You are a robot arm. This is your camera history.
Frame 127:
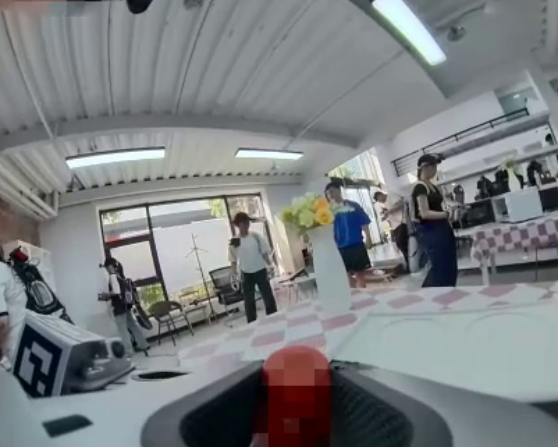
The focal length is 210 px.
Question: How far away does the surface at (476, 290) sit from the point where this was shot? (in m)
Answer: 0.35 m

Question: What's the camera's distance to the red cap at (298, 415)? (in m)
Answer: 0.07 m

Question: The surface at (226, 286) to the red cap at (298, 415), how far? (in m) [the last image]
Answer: 3.90 m

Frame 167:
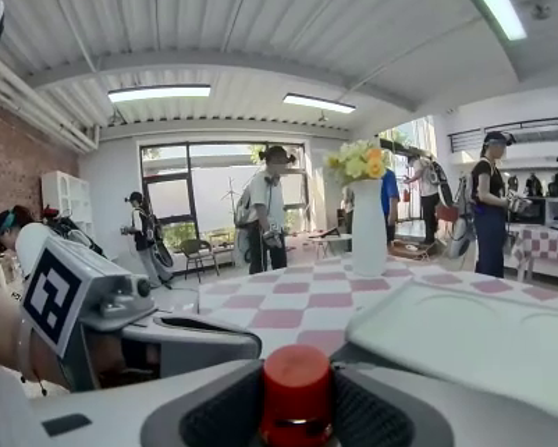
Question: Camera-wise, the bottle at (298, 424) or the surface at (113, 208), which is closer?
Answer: The bottle at (298, 424)

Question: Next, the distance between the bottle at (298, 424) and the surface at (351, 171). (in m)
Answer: 0.50 m

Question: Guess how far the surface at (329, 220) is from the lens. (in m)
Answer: 4.45 m

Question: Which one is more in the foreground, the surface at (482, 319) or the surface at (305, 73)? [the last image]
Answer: The surface at (482, 319)

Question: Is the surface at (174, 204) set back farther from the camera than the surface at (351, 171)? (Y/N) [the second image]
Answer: Y

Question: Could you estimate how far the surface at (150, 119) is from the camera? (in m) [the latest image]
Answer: 3.54 m

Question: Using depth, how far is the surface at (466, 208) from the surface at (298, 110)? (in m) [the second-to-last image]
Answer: 2.54 m

